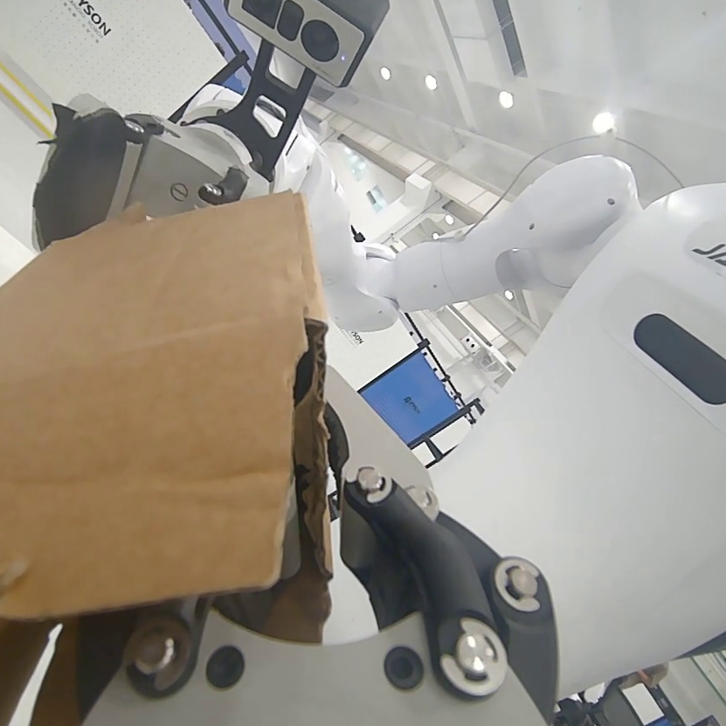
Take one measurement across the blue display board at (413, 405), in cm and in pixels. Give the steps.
Real size: about 71.6 cm
Opposite edges: (389, 369), (430, 430)
Size in the image = sqrt((430 - 389)^2 + (430 - 369)^2) = 73 px
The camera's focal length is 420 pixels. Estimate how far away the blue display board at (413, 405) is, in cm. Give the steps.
Distance = focal length * real size / size in the image = 420 * 71.6 / 73 = 411.9 cm
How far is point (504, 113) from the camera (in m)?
5.180
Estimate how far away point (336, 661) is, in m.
0.060
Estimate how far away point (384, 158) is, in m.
6.398
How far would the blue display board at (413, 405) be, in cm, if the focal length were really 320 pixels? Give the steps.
Distance = focal length * real size / size in the image = 320 * 71.6 / 73 = 313.9 cm
